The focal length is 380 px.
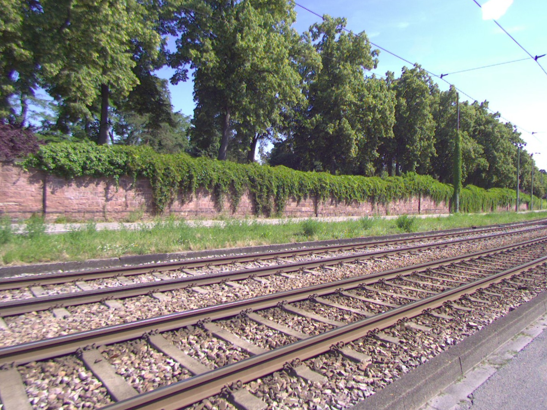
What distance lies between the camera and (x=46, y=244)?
310 inches

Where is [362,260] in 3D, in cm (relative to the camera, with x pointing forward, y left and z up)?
(931, -221, -131)

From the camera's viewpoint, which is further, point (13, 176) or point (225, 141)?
point (225, 141)

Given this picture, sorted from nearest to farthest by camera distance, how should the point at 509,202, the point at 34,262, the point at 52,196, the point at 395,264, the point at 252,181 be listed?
the point at 34,262 → the point at 395,264 → the point at 52,196 → the point at 252,181 → the point at 509,202

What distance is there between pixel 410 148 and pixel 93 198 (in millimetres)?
31942

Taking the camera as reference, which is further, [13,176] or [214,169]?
[214,169]

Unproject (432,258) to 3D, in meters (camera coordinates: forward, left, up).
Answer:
(9.98, -4.24, -1.36)

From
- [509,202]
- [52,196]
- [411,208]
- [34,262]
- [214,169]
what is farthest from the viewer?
[509,202]

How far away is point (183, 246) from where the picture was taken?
29.0 feet

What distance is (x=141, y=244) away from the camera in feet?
28.0

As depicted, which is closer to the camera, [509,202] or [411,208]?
[411,208]

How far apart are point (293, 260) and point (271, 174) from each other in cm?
1198

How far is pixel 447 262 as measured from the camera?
917cm

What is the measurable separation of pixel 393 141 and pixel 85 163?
3217 cm

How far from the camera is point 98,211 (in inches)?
580

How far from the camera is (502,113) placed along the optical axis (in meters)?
55.0

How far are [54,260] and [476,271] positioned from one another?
8.58 m

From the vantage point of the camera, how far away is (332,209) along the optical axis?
25.2m

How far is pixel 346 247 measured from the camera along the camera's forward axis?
11.4m

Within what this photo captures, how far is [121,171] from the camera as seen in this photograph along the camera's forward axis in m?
15.1

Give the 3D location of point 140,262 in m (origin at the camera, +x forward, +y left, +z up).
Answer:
(7.85, 2.74, -1.14)

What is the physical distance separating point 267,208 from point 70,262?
47.0 ft

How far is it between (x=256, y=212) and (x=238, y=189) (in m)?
1.76
